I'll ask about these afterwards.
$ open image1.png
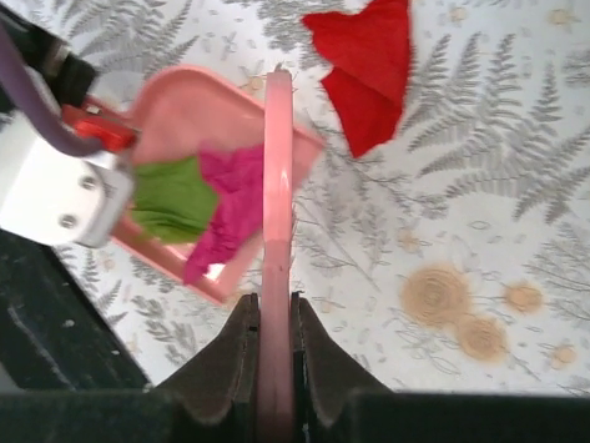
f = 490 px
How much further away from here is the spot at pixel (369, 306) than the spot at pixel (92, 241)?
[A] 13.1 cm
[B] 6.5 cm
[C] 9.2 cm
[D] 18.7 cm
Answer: A
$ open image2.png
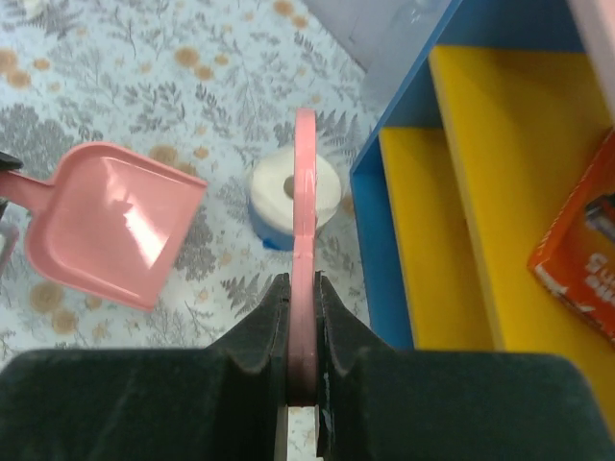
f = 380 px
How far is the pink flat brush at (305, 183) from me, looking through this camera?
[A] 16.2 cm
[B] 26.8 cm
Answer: A
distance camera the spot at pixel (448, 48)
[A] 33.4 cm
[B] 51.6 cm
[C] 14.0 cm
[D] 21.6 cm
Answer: A
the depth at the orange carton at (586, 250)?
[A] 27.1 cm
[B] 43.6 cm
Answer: A
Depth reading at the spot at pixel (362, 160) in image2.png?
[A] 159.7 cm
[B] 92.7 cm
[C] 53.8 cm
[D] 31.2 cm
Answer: C
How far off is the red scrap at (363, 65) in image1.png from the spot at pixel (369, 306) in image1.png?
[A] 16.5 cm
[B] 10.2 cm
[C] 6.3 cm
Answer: A
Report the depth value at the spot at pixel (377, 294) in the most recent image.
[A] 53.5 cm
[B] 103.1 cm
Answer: A
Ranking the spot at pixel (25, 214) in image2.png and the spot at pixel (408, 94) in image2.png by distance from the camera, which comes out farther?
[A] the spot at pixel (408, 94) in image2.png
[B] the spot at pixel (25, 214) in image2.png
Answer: B
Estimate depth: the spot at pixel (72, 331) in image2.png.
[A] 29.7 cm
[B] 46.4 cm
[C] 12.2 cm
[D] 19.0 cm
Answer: B
